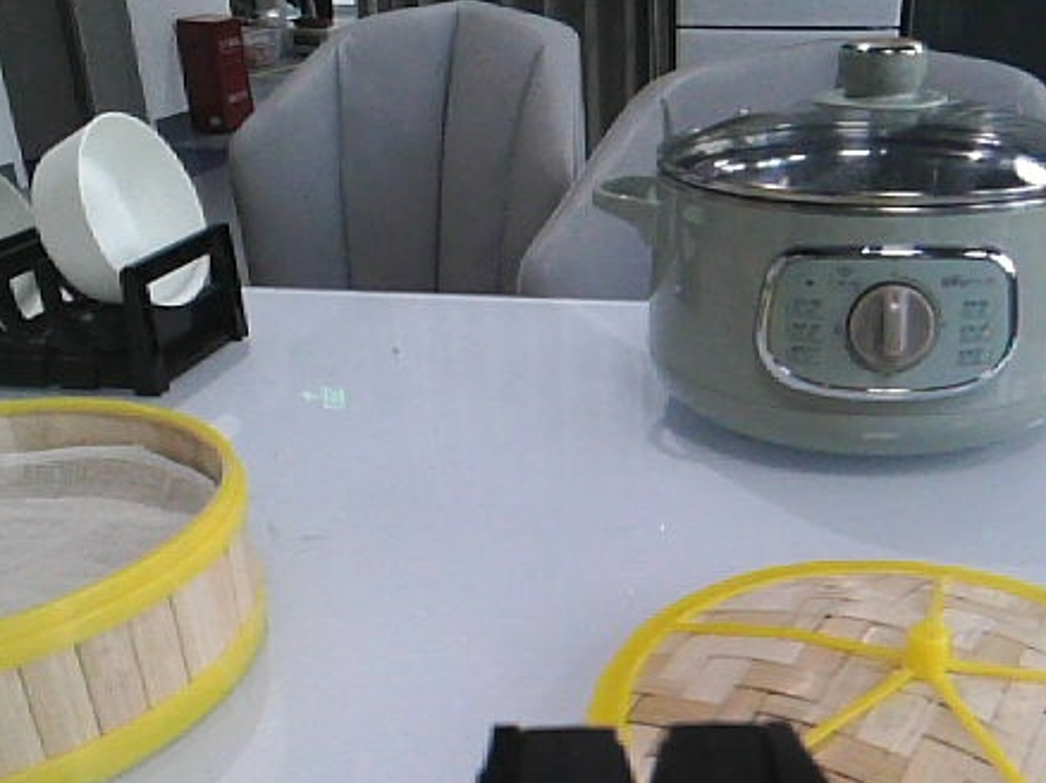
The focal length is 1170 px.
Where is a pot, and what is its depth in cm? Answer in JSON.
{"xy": [887, 280], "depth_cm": 54.3}
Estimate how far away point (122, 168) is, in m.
0.748
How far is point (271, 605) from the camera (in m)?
0.498
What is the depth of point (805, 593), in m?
0.444
